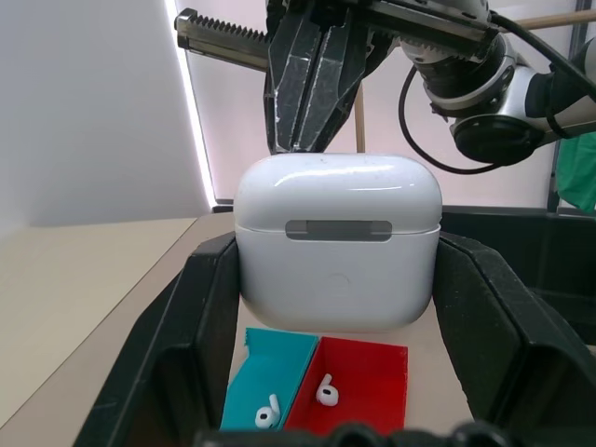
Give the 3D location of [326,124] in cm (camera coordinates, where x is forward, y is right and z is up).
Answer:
(9.6, 0.7, 2.6)

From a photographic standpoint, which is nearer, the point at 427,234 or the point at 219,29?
the point at 427,234

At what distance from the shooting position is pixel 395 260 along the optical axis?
86 mm

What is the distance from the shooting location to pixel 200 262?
80 mm

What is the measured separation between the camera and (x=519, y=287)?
67 mm

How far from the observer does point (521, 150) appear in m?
0.290

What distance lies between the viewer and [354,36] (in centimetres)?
10.9

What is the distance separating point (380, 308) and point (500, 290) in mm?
30

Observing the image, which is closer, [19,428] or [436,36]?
[436,36]

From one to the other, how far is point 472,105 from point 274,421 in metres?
0.283

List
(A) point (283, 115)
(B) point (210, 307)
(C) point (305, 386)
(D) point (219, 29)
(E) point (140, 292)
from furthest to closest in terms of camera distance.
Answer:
(E) point (140, 292) > (C) point (305, 386) > (D) point (219, 29) > (A) point (283, 115) > (B) point (210, 307)

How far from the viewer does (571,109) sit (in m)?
0.259

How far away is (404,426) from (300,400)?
0.076 meters

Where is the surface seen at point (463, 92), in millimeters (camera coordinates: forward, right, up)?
(275, 125, 101)

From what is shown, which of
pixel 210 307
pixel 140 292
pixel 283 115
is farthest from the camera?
pixel 140 292

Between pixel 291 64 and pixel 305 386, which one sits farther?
pixel 305 386

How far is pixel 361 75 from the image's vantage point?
0.345ft

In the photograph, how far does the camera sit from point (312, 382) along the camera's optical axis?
11.24 inches

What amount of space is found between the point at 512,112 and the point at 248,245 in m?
0.273

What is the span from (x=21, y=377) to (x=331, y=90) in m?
0.417

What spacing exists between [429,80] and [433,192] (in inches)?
9.18

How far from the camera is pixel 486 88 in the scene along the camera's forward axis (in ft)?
0.883

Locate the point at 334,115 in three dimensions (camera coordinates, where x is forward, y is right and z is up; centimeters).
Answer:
(9.6, 1.0, 2.9)
